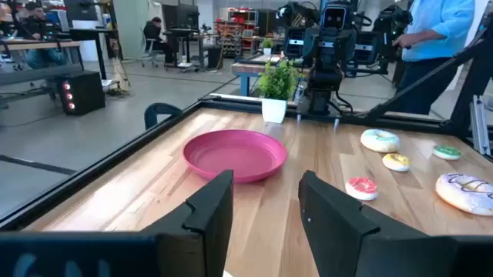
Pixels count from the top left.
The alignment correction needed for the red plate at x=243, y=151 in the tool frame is 0.022 meters left and 0.145 meters down.
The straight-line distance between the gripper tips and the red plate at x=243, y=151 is 0.420 meters.
